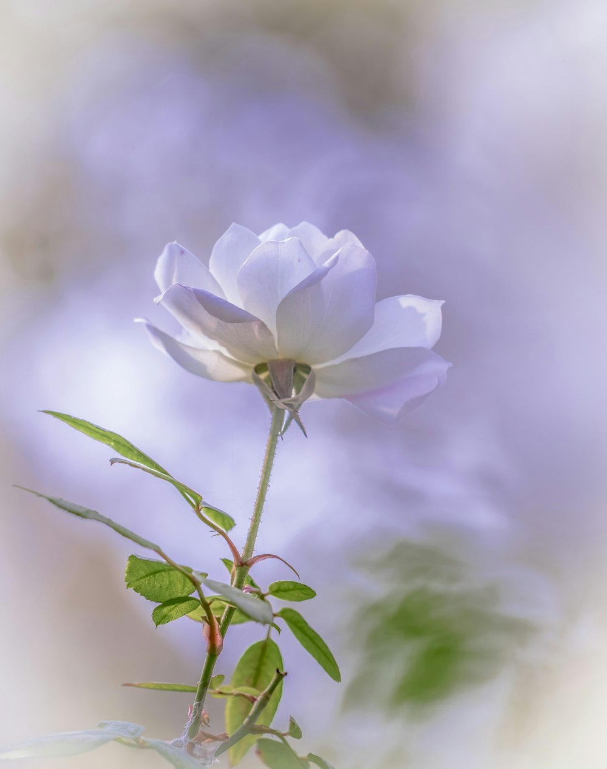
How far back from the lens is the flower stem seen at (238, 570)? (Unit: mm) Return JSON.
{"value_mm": 182}
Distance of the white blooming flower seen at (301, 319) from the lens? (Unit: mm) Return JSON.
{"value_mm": 200}
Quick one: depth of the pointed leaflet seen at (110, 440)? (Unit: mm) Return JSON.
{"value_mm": 180}
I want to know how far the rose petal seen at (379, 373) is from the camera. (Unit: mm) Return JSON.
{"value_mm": 204}
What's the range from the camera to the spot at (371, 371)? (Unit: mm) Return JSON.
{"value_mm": 205}
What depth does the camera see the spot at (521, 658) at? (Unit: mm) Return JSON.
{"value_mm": 208}
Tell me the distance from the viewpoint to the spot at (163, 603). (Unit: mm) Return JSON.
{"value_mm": 181}
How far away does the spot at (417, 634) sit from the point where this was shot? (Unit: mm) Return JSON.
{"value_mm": 188}
